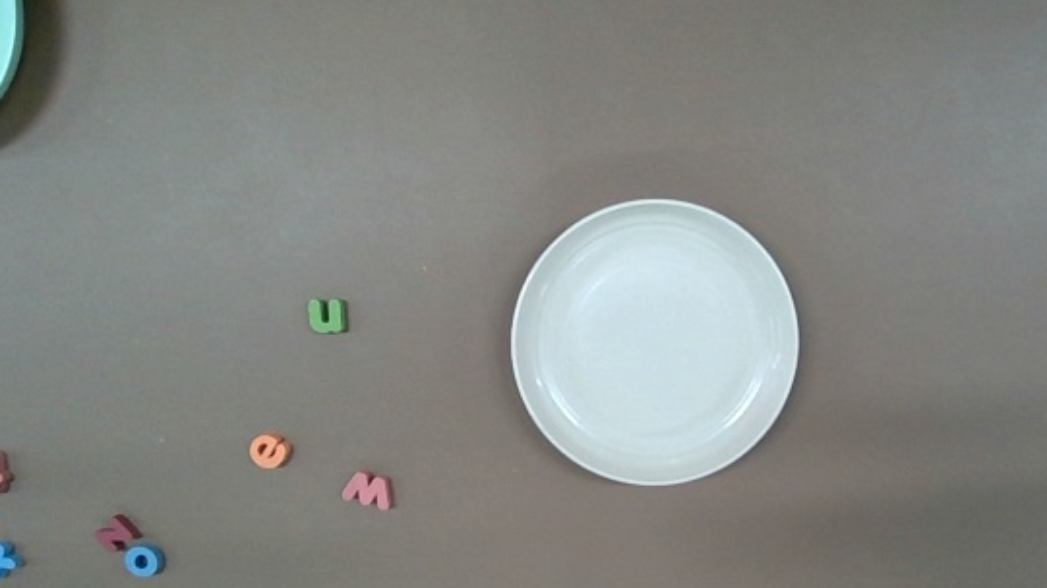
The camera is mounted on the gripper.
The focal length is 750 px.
**Quick one: is the beige plate under 10 cm wide? Return a boolean.**
False

